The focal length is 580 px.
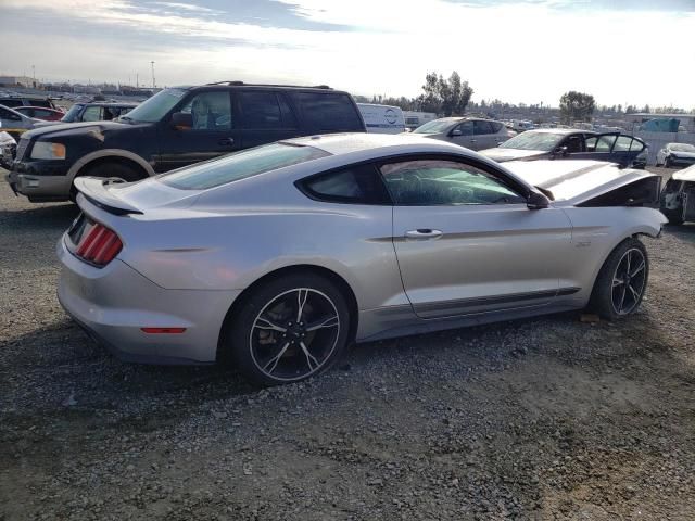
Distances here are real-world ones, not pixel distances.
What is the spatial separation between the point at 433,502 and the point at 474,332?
209 centimetres

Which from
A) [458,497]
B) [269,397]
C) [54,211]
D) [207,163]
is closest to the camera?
[458,497]

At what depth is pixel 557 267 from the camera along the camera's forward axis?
174 inches

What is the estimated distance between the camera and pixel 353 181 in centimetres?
376

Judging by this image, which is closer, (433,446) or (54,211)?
(433,446)

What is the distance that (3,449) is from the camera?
9.25ft

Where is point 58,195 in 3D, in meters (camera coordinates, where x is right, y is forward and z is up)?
(-3.78, 7.59, 0.84)

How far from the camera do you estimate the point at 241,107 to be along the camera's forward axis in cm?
799

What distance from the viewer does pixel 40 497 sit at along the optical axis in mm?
2502

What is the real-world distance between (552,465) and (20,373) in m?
3.12

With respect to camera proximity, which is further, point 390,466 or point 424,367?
point 424,367

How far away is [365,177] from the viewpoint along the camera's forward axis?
12.5 ft

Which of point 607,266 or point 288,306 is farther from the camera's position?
point 607,266

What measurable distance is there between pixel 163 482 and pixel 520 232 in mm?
2856

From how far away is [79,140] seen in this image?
7.46 metres

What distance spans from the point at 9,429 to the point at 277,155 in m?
2.33

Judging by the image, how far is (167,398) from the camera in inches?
133

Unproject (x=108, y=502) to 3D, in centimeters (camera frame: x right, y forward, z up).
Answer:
(-103, 250, -104)

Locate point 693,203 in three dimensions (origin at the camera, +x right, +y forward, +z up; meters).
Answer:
(5.63, 9.45, 0.93)

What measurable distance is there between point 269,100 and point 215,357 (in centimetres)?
551

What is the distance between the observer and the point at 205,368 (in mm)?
3789

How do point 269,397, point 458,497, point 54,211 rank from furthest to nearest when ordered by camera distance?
point 54,211
point 269,397
point 458,497

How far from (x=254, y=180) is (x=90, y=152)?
4785 mm
